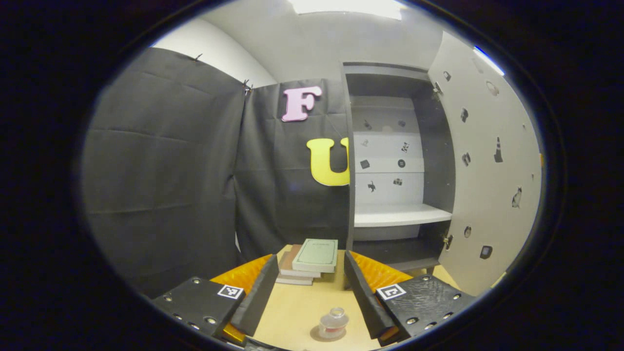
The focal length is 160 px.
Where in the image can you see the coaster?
[317, 335]

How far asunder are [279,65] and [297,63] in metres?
0.314

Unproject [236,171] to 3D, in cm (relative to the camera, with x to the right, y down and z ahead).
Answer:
(-53.2, -4.9, 101.2)

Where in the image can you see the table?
[292, 307]

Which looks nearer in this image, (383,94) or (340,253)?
(383,94)

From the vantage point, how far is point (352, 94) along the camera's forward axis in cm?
72.0

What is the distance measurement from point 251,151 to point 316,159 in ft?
1.491

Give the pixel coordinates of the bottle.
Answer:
(333, 322)

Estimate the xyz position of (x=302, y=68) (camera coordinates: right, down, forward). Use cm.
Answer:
(-14.7, -215.3, 208.3)

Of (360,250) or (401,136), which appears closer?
(360,250)

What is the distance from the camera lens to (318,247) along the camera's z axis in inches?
27.08

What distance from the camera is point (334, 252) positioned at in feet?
2.027

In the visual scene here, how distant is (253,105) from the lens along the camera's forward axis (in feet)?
3.532

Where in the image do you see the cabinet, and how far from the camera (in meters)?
(390,170), 0.689 meters

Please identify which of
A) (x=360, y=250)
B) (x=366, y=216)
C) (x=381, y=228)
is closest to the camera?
(x=366, y=216)

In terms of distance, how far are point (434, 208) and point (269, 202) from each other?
93.6 centimetres

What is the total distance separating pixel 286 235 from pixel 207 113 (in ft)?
3.471

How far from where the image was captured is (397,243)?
1.941 ft

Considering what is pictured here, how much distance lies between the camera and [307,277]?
0.521 m

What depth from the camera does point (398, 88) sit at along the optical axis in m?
0.555

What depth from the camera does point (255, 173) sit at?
0.991m
